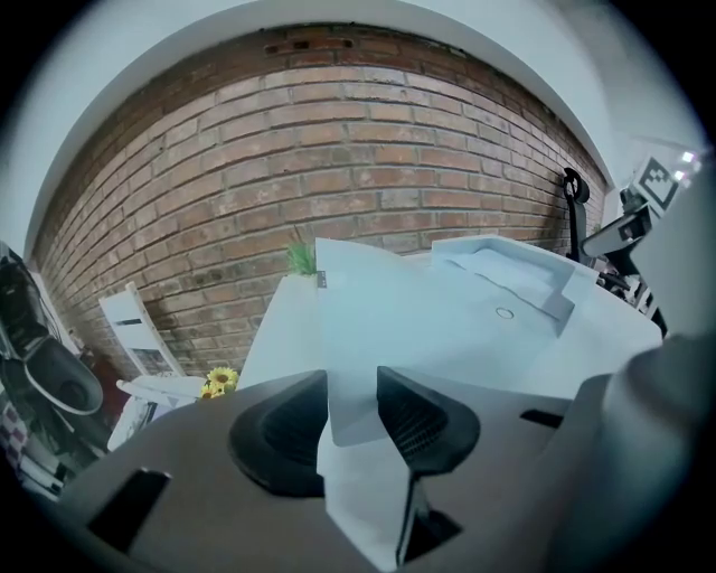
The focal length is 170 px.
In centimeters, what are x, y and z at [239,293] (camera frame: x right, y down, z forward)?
(-32.8, 1.9, 42.6)

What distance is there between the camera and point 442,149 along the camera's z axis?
357 millimetres

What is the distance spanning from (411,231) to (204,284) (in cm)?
61.6

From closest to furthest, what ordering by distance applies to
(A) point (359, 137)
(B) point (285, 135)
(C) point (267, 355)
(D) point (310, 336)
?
(C) point (267, 355), (D) point (310, 336), (B) point (285, 135), (A) point (359, 137)

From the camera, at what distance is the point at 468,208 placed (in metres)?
0.45

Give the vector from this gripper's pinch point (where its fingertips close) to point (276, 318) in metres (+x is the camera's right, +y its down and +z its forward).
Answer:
(-0.140, 0.000, 0.157)

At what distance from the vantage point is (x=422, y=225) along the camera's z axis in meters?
0.45

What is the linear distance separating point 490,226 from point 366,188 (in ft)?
1.54

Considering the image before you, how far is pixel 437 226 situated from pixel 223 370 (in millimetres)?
838

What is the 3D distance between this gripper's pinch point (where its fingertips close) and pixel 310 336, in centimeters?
13.7

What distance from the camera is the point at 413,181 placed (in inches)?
15.28

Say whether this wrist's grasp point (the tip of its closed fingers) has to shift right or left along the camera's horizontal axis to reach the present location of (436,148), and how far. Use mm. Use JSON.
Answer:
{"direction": "right", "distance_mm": 215}

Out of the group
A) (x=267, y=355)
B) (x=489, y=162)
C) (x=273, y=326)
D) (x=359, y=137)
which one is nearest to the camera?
(x=267, y=355)

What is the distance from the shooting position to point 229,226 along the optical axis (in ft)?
1.15

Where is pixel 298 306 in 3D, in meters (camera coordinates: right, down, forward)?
(-0.103, 0.035, 0.294)

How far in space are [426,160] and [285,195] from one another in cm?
37.5

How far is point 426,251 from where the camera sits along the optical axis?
48.4 centimetres

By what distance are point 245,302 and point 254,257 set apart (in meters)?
0.14

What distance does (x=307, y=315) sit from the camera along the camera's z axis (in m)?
0.27

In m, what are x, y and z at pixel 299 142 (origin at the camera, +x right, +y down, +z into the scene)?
(-0.127, -0.330, 0.303)

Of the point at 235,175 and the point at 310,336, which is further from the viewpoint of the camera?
the point at 235,175

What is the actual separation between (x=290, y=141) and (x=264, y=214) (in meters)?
0.18

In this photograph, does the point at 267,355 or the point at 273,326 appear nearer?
the point at 267,355

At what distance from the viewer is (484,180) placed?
0.41m

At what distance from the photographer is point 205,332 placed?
1.483 feet

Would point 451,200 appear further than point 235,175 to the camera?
Yes

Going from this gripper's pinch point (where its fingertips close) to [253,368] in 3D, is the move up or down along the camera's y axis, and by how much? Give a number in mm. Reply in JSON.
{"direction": "down", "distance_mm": 48}
